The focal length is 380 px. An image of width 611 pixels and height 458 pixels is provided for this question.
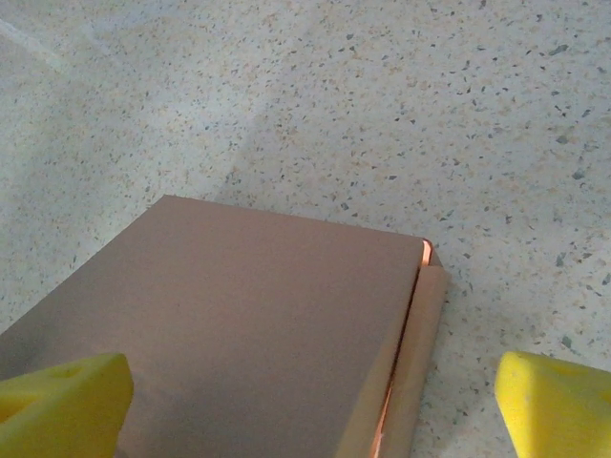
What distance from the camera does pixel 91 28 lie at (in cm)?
36.3

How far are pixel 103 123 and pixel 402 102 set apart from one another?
254 mm

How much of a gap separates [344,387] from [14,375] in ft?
0.385

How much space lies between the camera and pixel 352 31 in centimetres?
22.2

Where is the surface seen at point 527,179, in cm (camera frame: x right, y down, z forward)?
(9.6, -2.3, 16.2)

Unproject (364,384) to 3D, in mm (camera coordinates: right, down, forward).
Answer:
(16, 43, 105)

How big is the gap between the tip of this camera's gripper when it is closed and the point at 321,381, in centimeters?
1.8

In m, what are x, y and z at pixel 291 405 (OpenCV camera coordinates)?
(-0.004, 0.049, 0.104)

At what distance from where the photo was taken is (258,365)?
0.382 ft

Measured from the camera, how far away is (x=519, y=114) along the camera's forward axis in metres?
0.169

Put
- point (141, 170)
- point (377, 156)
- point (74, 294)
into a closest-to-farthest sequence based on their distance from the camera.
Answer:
point (74, 294)
point (377, 156)
point (141, 170)

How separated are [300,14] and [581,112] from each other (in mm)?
175

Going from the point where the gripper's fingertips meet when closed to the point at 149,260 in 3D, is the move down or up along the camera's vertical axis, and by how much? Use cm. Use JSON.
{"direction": "up", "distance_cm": 2.2}

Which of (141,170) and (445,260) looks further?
(141,170)

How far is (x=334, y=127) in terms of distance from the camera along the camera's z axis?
0.212 metres

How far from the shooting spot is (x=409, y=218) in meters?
0.181

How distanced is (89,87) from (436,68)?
30.7cm

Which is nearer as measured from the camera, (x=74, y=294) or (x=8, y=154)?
(x=74, y=294)

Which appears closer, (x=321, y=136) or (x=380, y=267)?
(x=380, y=267)

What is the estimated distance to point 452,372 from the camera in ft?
0.516

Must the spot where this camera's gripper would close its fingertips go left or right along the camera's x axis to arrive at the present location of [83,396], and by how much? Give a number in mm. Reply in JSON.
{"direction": "left", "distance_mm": 48}

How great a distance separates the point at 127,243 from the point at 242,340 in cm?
8.9

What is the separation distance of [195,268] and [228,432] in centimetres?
7.1

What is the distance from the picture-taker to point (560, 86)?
0.540ft

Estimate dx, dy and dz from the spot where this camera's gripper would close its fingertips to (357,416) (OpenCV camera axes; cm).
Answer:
(1.2, 1.6, 0.9)

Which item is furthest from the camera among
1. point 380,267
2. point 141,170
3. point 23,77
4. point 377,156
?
point 23,77

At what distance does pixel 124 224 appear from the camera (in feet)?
0.892
